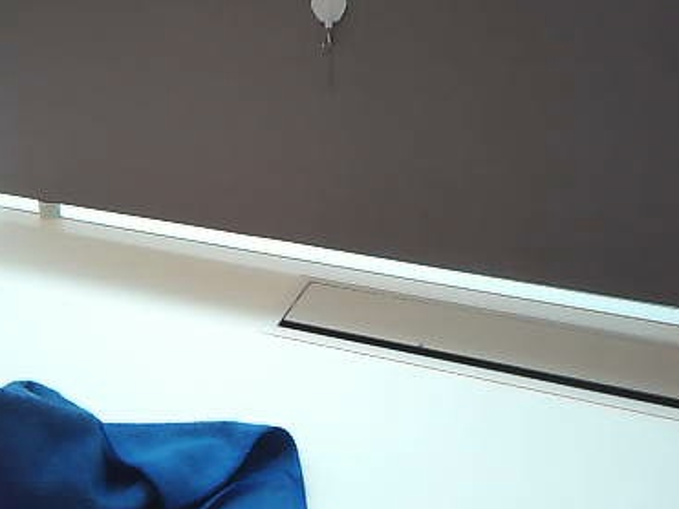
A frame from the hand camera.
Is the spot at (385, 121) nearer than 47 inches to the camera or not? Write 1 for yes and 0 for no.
1
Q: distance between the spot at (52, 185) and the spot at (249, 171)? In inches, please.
9.2 inches
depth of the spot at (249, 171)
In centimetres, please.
80.3 centimetres
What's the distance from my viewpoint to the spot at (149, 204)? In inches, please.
33.5 inches
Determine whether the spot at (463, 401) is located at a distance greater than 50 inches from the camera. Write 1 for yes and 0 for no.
0
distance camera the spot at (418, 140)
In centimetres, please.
74.3 centimetres
